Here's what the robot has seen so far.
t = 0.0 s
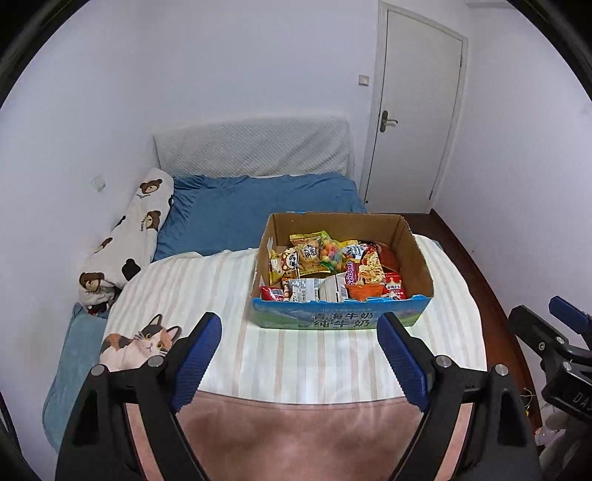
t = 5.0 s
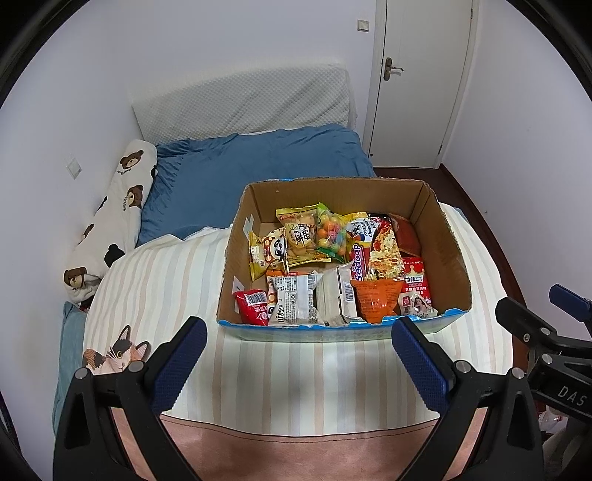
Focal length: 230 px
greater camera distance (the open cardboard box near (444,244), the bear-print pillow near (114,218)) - the bear-print pillow
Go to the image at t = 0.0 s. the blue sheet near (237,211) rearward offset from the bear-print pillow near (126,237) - 13.2 inches
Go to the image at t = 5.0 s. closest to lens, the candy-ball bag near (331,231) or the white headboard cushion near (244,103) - the candy-ball bag
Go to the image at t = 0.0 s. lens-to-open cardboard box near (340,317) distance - 14.4 inches
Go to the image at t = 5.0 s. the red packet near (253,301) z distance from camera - 11.4 inches
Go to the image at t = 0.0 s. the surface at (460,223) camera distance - 63.5 inches
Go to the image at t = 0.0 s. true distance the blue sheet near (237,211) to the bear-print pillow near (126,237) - 24.5 inches
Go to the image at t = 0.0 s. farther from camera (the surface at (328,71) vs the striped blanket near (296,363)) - the surface at (328,71)
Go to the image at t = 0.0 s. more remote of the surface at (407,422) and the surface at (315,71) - the surface at (315,71)
